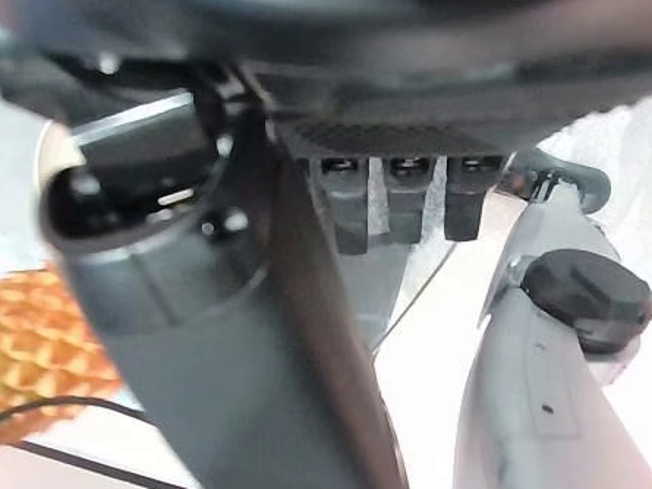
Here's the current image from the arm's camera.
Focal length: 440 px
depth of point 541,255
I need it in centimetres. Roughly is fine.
32 cm.

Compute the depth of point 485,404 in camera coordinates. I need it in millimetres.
210 mm.

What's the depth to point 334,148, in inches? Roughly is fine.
3 in.

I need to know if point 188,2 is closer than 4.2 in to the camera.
Yes.

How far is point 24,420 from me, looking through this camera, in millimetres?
250 mm.

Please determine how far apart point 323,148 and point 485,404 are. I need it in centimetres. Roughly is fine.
18 cm.

